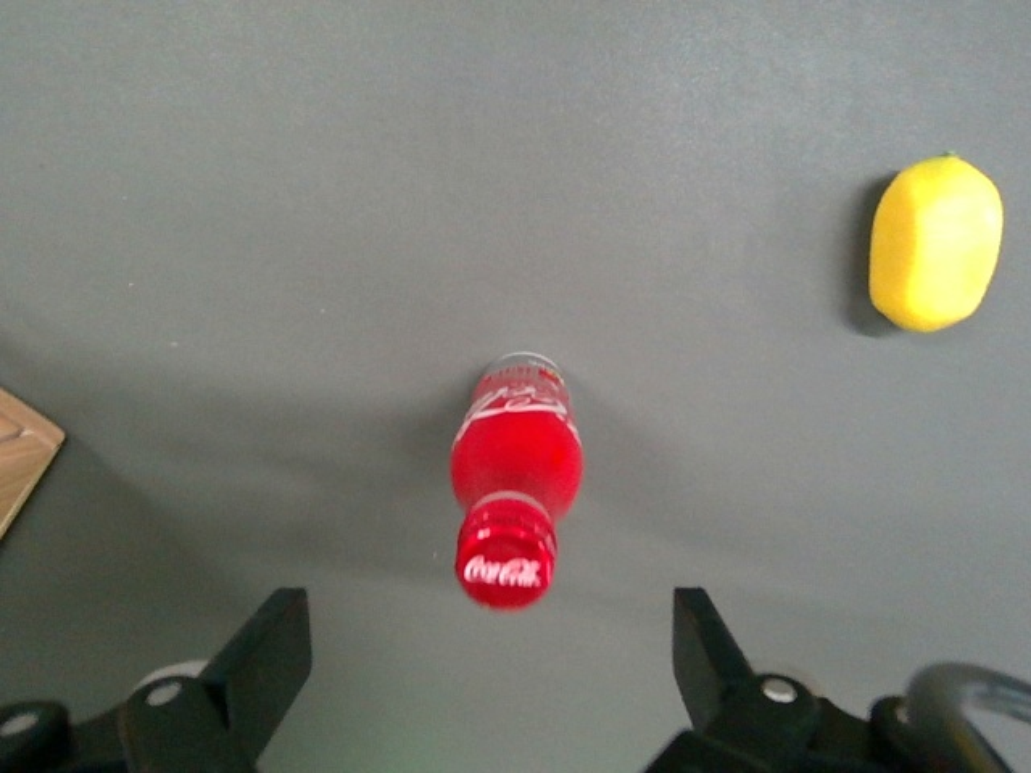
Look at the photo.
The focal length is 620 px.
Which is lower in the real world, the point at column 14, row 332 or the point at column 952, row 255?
point at column 14, row 332
